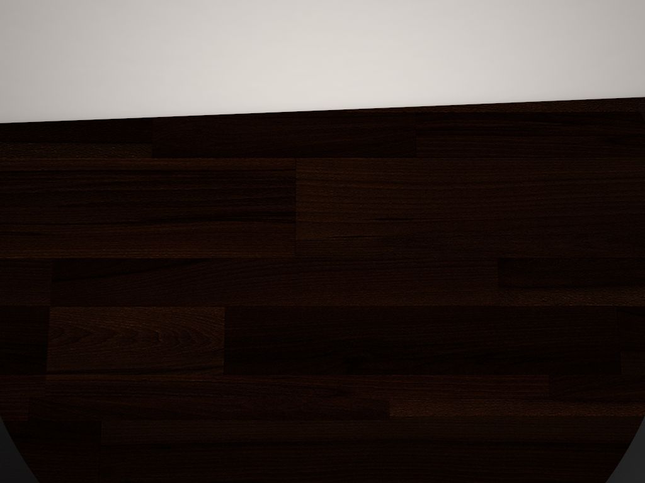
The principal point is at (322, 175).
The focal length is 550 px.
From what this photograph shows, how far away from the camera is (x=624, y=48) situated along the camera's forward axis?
0.90 feet

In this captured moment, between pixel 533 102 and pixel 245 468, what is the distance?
0.39 metres

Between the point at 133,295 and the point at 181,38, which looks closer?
the point at 181,38

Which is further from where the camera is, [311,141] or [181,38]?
[311,141]

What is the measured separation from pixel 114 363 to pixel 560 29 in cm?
42

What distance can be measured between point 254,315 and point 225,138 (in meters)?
0.15

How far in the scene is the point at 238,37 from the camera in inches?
9.4

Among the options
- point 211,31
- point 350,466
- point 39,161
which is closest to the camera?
point 211,31

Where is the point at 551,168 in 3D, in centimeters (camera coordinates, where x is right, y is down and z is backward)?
(20, -1, -48)

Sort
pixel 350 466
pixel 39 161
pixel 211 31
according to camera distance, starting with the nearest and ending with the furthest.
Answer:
pixel 211 31 < pixel 350 466 < pixel 39 161

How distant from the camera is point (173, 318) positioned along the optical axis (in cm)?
47

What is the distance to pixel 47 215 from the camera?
1.56 ft

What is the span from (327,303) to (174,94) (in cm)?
23

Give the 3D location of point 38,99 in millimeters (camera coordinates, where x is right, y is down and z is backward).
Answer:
(-165, -44, -322)

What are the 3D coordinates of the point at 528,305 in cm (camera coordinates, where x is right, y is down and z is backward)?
(17, 11, -47)

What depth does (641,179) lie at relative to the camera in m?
0.48

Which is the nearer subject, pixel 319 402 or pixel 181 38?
pixel 181 38

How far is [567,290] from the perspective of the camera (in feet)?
1.54

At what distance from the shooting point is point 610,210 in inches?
18.8

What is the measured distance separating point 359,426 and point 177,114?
291 millimetres

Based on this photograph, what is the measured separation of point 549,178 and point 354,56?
285mm

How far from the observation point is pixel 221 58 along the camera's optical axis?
263 mm

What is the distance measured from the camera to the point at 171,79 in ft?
0.96
